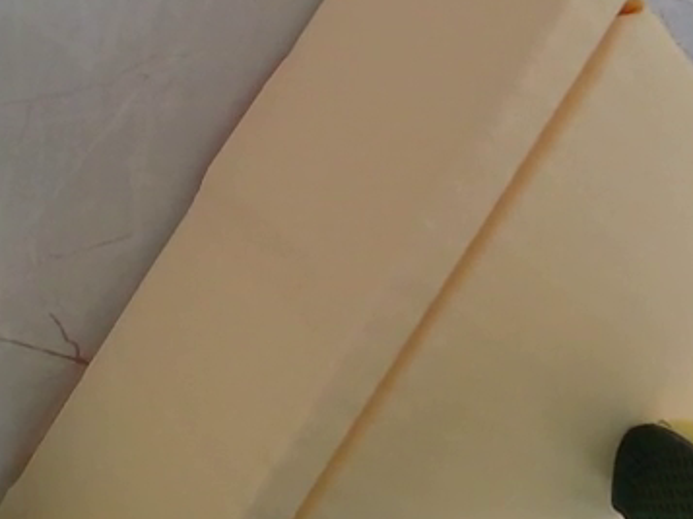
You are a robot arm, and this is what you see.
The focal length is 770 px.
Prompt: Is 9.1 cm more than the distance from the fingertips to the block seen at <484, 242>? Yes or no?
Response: Yes.

